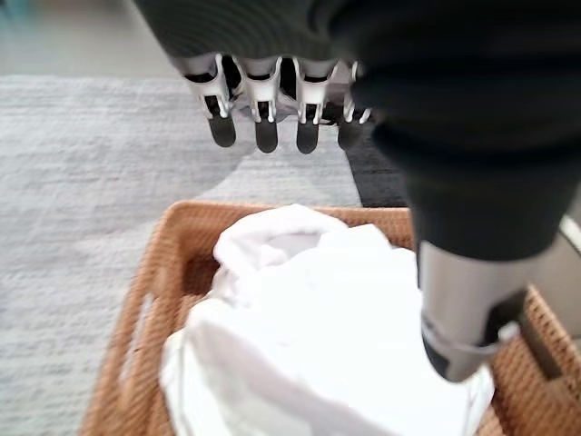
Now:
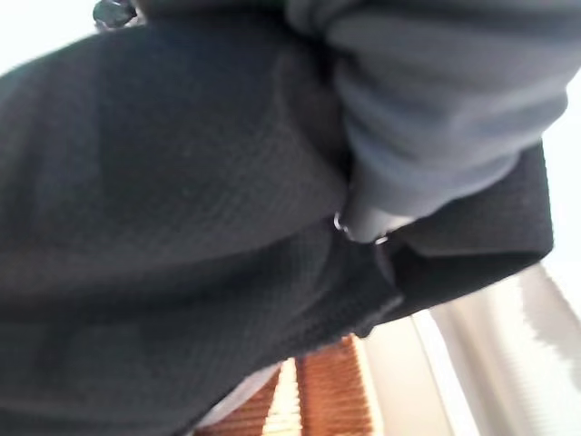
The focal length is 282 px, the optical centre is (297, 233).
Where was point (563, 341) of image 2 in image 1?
out of view
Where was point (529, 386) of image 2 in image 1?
out of view
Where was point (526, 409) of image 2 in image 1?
out of view
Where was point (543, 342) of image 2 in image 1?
out of view
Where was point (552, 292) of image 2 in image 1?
out of view
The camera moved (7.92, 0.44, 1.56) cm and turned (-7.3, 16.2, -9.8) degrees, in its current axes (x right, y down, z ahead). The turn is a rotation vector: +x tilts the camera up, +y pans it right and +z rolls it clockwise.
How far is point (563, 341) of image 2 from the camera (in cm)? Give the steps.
In image 1: out of view, so can't triangulate
Depth by eye ≈ 25.5 cm
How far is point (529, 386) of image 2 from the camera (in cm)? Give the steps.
In image 1: out of view, so can't triangulate
Depth by eye ≈ 26.2 cm
